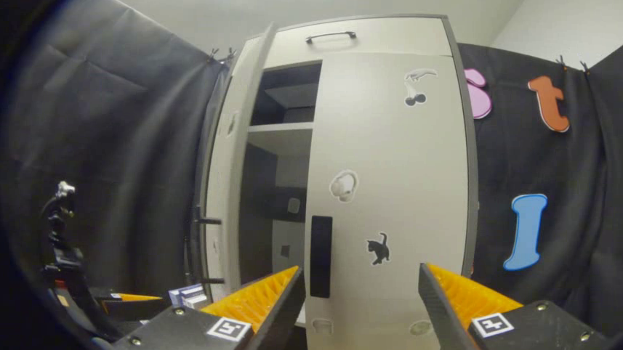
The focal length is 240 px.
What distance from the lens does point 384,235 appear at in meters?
0.34

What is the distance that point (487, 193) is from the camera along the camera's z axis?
0.59 meters

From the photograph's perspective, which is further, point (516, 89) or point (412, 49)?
point (516, 89)

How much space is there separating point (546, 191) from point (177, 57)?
140.2cm

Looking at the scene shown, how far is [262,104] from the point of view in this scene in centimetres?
58.0

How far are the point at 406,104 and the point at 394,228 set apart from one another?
0.23 m

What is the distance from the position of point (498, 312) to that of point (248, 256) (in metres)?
0.58

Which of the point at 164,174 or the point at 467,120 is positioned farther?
the point at 164,174

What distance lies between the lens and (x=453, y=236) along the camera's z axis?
30.0cm

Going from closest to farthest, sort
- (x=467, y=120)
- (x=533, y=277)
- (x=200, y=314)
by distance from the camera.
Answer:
(x=200, y=314) < (x=467, y=120) < (x=533, y=277)

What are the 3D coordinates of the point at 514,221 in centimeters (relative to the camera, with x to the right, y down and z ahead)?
(65.9, 18.4, 54.0)

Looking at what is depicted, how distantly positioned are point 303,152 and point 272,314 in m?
0.56

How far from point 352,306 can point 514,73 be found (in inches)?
39.19

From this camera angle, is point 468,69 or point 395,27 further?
point 468,69

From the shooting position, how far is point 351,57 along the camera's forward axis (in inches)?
15.45

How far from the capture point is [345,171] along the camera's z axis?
373mm

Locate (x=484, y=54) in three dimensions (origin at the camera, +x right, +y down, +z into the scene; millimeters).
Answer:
(641, -548, 601)

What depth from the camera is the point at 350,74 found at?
1.276 ft

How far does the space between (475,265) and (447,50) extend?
0.75 metres

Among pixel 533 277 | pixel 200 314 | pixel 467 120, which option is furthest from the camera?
pixel 533 277

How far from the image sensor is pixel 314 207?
0.38 m

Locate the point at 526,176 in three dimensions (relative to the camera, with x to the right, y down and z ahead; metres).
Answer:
(0.702, 0.010, 0.526)

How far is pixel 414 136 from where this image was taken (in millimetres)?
342
